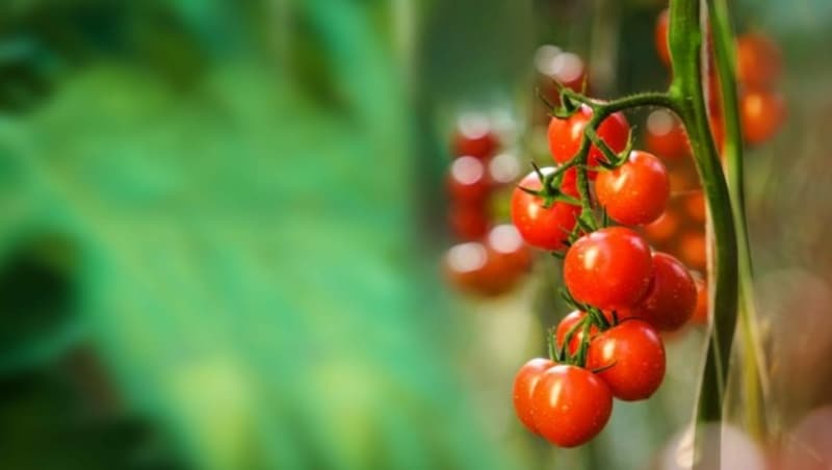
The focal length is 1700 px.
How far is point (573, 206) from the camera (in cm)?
64.4
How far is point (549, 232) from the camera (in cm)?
64.5
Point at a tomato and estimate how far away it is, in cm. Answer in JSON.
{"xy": [608, 268], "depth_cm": 60.7}
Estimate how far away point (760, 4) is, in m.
0.714
